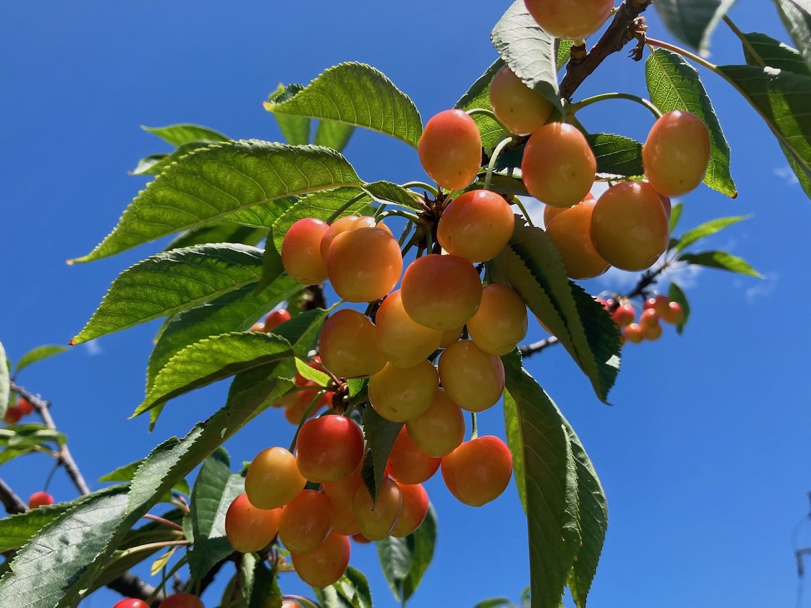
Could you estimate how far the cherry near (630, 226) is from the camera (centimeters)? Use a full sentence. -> The cherry near (630, 226) has a depth from the camera of 19.6 centimetres.
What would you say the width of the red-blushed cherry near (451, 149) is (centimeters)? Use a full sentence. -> To fit around the red-blushed cherry near (451, 149), the fingers should spread 1.7 centimetres.
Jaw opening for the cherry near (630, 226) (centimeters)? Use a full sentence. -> The cherry near (630, 226) measures 2.1 centimetres across.
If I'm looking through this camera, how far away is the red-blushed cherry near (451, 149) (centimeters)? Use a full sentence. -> The depth of the red-blushed cherry near (451, 149) is 21.1 centimetres.
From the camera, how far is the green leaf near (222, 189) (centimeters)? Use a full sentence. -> Seen from the camera, the green leaf near (222, 189) lies at a depth of 22.9 centimetres.
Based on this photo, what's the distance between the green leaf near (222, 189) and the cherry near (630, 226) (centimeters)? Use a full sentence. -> Measured in 3D, the distance from the green leaf near (222, 189) to the cherry near (630, 226) is 11.1 centimetres.
